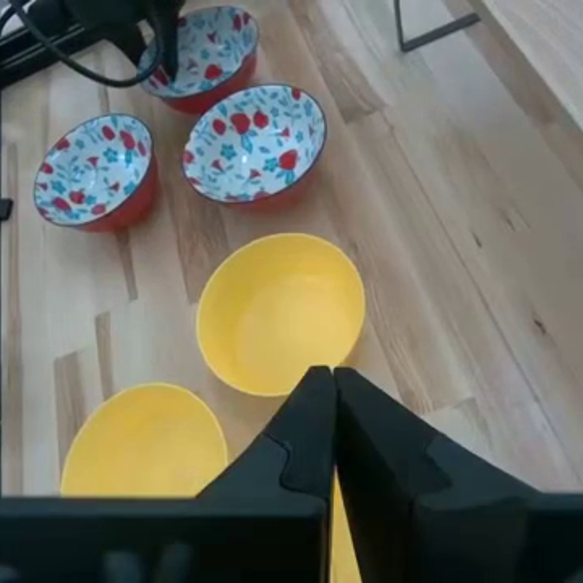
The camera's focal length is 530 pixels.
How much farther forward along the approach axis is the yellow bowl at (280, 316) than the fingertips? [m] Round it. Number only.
0.27
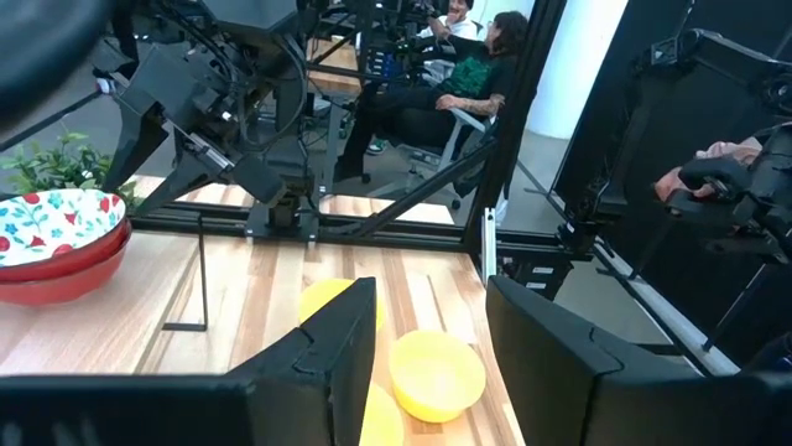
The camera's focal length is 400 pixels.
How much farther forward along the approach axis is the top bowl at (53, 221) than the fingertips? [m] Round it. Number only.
0.25
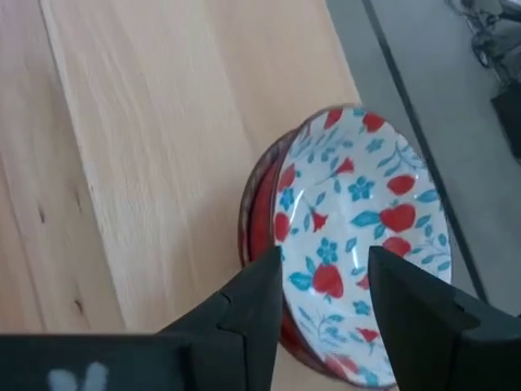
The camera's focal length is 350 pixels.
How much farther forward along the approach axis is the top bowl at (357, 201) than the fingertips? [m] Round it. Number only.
0.09
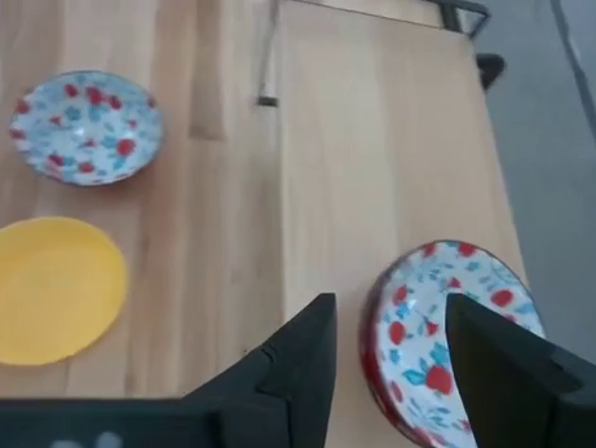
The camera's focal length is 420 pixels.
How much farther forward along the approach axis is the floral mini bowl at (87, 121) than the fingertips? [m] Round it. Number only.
0.33
